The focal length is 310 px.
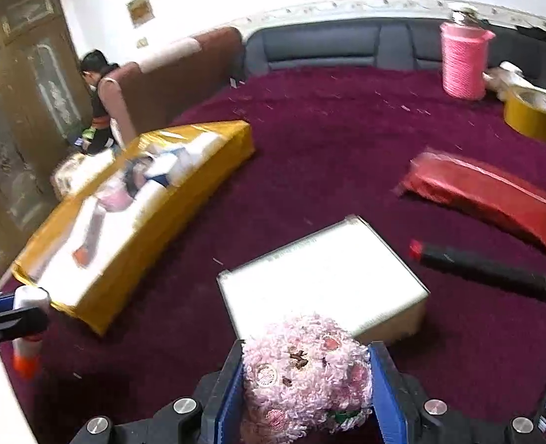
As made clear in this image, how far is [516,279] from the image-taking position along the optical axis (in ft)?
0.518

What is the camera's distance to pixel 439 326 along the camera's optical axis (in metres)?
0.164

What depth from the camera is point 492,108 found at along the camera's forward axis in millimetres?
398

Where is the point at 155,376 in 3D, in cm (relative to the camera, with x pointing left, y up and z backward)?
(8.7, -10.6, -18.6)

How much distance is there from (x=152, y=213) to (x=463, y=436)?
28.5cm

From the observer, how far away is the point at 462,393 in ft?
0.416

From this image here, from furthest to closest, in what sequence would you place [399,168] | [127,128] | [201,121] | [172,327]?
[127,128]
[201,121]
[399,168]
[172,327]

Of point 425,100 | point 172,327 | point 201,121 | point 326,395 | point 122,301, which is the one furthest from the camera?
point 201,121

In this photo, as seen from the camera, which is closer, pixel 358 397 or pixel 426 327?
pixel 358 397

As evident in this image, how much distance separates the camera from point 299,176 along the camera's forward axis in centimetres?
33.4

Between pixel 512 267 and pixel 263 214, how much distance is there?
0.223 m

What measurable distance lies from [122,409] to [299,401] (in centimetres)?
16.4

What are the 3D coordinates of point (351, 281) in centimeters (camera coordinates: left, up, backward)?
(-4.2, -3.2, -15.8)

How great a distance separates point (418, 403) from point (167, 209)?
0.275m

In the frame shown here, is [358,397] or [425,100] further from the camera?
[425,100]

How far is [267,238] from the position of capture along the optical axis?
268 mm

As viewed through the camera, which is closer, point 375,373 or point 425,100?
point 375,373

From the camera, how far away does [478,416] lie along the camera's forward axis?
0.112 m

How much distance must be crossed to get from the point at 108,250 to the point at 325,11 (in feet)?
5.847

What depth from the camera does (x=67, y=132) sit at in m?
2.618

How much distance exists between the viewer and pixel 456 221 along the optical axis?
0.229 m

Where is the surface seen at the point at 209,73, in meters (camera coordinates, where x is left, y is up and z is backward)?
(0.393, 0.895, -1.639)

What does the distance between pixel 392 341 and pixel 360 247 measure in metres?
0.060
